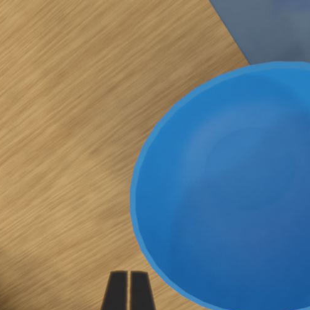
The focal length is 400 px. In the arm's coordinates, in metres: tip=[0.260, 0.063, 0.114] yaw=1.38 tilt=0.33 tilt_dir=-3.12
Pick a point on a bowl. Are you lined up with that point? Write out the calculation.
Bowl: at (255, 191)
Where the gripper would land: (142, 184)
Offset right in the picture ≈ 0.067 m
Offset up in the picture ≈ -0.016 m
Picture right, in the arm's axes = (cos(yaw), sin(yaw)) = (cos(1.38), sin(1.38)) = (0.190, 0.982)
Picture up, in the arm's axes = (-sin(yaw), cos(yaw)) = (-0.982, 0.190)
Move = offset right × picture right + offset up × picture up = 0.067 × (0.190, 0.982) + (-0.016) × (-0.982, 0.190) = (0.028, 0.063) m
Goal = tip + move = (0.260, 0.063) + (0.028, 0.063) = (0.288, 0.126) m
Length of the move = √(0.028² + 0.063²) = 0.069 m
Lined up (within 0.02 m)? 0.069 ≥ 0.02, so no
